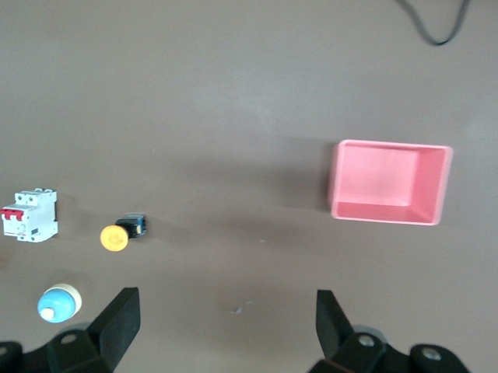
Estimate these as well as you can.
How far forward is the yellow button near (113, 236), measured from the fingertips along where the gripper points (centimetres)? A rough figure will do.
26
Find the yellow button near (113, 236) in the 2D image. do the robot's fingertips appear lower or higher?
lower
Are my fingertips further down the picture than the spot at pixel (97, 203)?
yes
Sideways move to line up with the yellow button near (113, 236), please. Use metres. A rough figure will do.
0.18 to the left
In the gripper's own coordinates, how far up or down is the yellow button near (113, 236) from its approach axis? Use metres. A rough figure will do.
0.04 down
